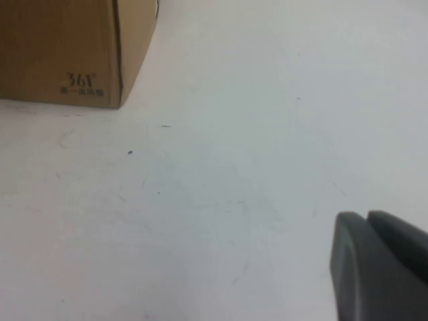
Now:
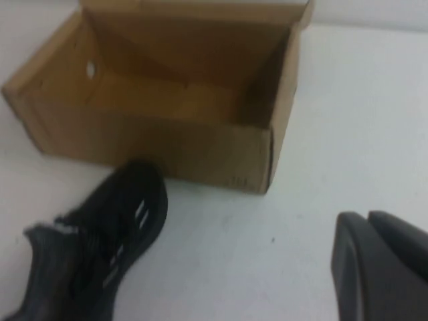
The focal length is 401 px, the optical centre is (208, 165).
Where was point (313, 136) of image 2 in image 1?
[180, 61]
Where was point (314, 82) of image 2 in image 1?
[179, 22]
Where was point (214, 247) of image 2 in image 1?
[41, 163]
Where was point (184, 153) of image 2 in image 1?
out of view
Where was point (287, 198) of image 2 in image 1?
[148, 112]
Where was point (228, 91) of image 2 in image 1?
hidden
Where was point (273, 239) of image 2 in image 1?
[128, 149]
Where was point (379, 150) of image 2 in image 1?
[252, 71]
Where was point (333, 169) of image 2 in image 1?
[203, 87]
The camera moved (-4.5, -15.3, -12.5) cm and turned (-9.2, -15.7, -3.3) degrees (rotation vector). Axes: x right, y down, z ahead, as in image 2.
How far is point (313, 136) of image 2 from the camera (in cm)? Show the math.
In image 1: (180, 61)
Lens distortion: small
Without the rotation = (180, 61) rotated by (9.2, 15.7, 3.3) degrees = (301, -13)
Parallax in y = -13 - 136 = -149 px
Pixels from centre = -13 - 165 = -178 px
Depth = (focal length * move down - pixels from centre * move ahead) / parallax = (401 * (-15.3) - (-178) * (-12.5)) / (-149) = (-6135.3 - 2225) / (-149) = -8360.3 / (-149) = 56.1 cm
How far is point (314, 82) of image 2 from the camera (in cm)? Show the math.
In image 1: (179, 22)
Lens distortion: small
Without the rotation = (179, 22) rotated by (9.2, 15.7, 3.3) degrees = (304, -58)
Parallax in y = -58 - 82 = -140 px
Pixels from centre = -58 - 165 = -223 px
Depth = (focal length * move down - pixels from centre * move ahead) / parallax = (401 * (-15.3) - (-223) * (-12.5)) / (-140) = (-6135.3 - 2787.5) / (-140) = -8922.8 / (-140) = 63.7 cm
